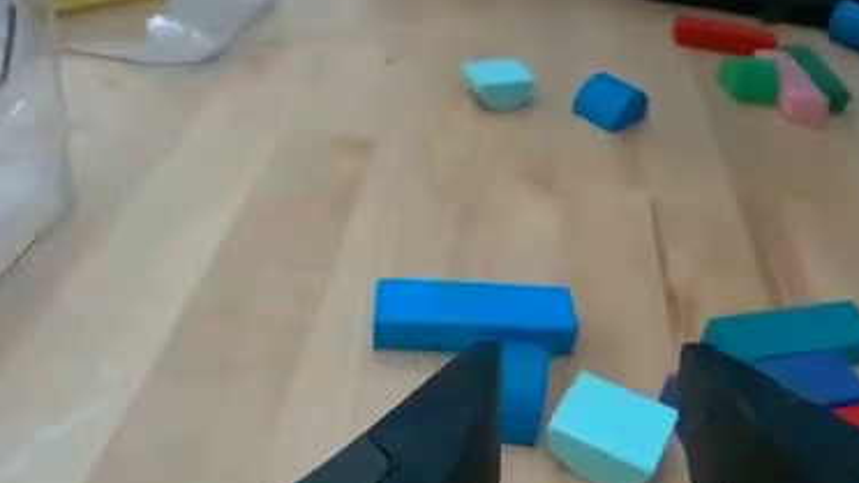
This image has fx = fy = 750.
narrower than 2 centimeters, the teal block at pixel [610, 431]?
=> No.
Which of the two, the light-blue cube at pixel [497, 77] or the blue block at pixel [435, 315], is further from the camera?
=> The light-blue cube.
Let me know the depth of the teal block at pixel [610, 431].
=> 9.4 inches.
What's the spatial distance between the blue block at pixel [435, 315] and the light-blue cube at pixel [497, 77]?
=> 7.8 inches.
